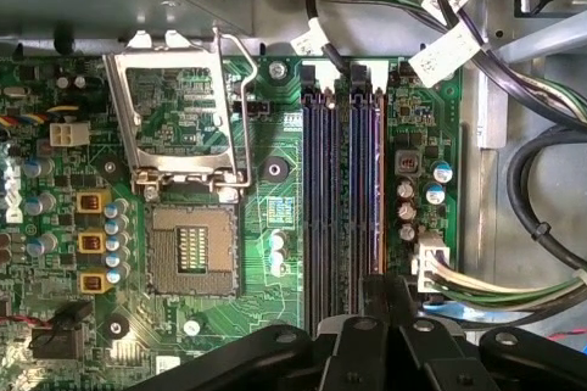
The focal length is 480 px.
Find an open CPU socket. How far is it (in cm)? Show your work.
Pixel: (193, 260)
Endpoints: (191, 207), (191, 295)
Size in the image = 295 - 207 = 88 px
True size ≈ 4.0 cm
Distance = focal length × true size / size in the image = 480 × 4.0 / 88 = 21.8 cm
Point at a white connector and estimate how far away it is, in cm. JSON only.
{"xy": [429, 264], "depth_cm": 19.0}
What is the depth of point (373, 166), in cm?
20.6
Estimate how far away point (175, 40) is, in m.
0.18
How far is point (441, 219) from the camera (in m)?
0.21
